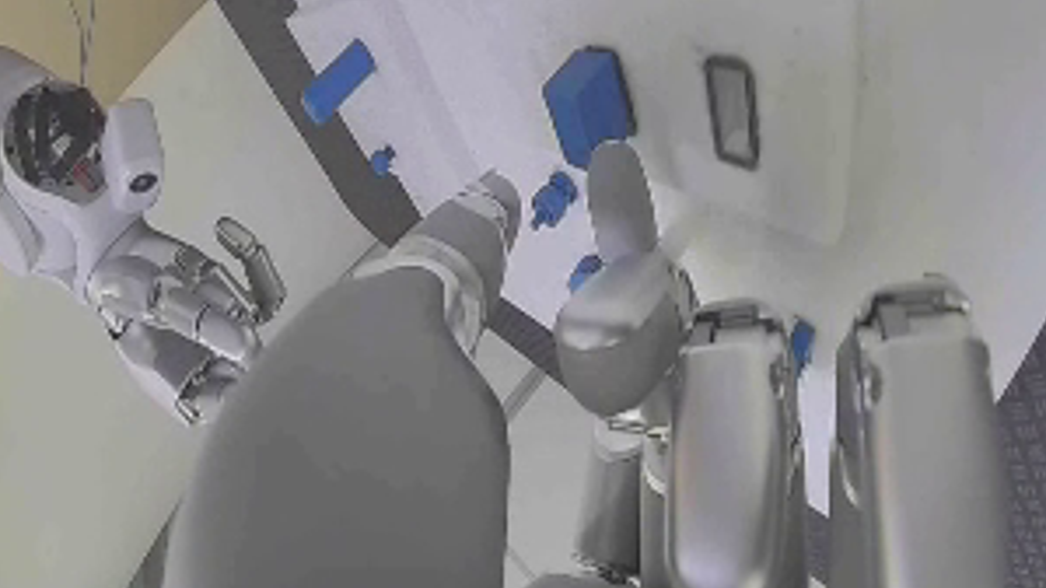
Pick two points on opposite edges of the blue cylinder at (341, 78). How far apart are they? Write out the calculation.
Actual size ≈ 3.5 cm
Edge pixels: (309, 112), (368, 52)
Size in pixels = √((368 - 309)² + (112 - 52)²) = 84 px
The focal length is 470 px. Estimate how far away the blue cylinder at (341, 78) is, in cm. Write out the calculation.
Depth = focal length × actual size / size in pixels = 470 × 3.5 / 84 = 19.6 cm
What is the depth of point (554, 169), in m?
0.187
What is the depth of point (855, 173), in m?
0.091
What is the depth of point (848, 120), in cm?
7.9
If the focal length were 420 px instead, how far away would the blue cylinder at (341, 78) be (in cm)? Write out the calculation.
Depth = focal length × actual size / size in pixels = 420 × 3.5 / 84 = 17.5 cm
